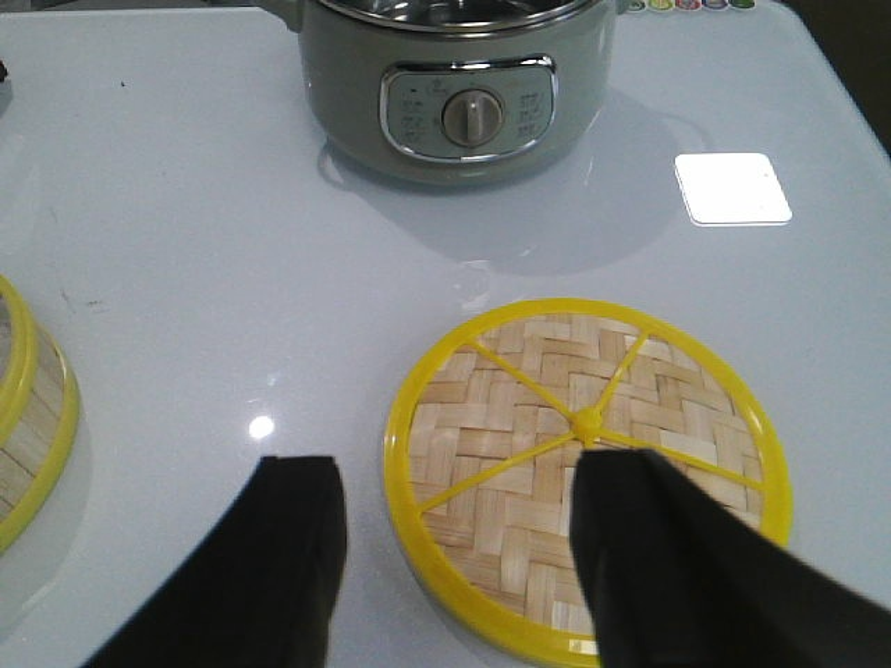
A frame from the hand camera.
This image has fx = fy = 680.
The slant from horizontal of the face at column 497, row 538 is 14 degrees.
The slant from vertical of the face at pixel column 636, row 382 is 77 degrees.
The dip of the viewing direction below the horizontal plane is 53 degrees.
